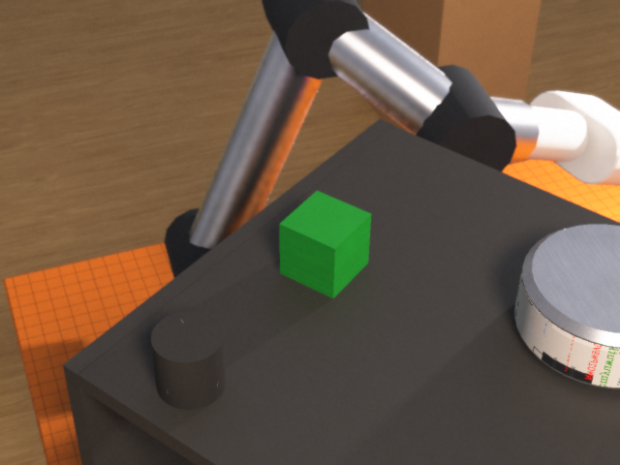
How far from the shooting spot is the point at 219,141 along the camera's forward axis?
2.822 metres

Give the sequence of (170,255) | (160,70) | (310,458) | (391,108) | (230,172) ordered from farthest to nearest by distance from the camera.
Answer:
(160,70) > (170,255) > (230,172) > (391,108) > (310,458)

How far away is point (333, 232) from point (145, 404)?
0.406ft

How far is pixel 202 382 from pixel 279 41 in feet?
1.419

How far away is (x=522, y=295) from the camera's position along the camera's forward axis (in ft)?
1.692

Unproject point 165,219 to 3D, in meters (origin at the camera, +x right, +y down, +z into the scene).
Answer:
(-0.341, -0.031, 2.578)

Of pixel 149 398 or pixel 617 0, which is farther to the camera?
pixel 617 0

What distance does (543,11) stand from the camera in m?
3.375

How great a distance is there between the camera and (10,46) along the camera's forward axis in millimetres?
3175

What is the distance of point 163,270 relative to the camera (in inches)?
45.68

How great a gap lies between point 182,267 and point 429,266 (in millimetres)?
429

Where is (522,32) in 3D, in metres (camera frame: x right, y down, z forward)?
(0.491, -0.462, 2.527)

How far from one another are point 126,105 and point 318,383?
2525 mm

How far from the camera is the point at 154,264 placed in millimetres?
1167

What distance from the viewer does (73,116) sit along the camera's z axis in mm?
2901

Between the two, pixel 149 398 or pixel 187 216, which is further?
pixel 187 216

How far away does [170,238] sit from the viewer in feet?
3.264

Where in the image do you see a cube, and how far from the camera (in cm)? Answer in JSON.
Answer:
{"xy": [325, 243], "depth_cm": 53.1}
